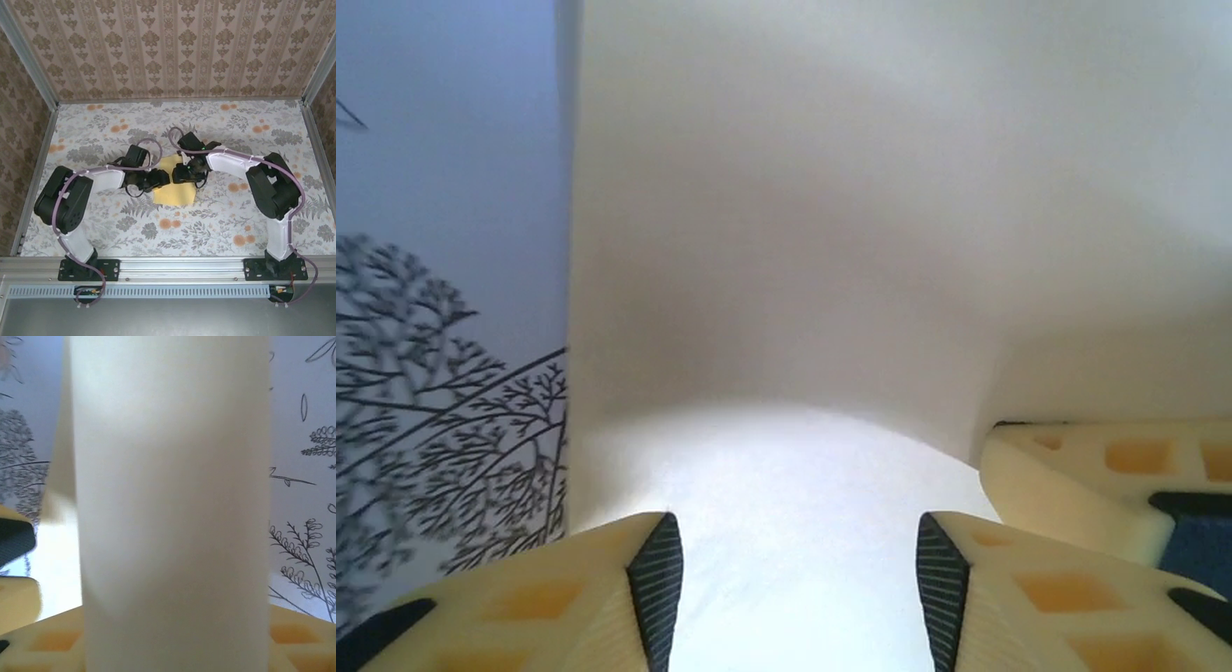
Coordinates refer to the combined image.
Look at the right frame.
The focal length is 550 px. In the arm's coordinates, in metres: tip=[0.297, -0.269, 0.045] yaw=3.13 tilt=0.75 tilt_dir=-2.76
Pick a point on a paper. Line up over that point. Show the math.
Paper: at (799, 281)
Where the gripper would land: (708, 481)
Error right in the picture ≈ 0.025 m
Error up in the picture ≈ 0.041 m
Picture right, in the arm's axes = (cos(yaw), sin(yaw)) = (cos(3.13), sin(3.13)) = (-1.000, 0.012)
Picture up, in the arm's axes = (-sin(yaw), cos(yaw)) = (-0.012, -1.000)
Move = error right · picture right + error up · picture up = 0.025 · (-1.000, 0.012) + 0.041 · (-0.012, -1.000) = (-0.025, -0.041) m
Target = tip + move = (0.297, -0.269) + (-0.025, -0.041) = (0.272, -0.310) m
Distance to move = √((-0.025)² + (-0.041)²) = 0.048 m
Lined up before moving (within 0.02 m)? 0.048 ≥ 0.02, so no
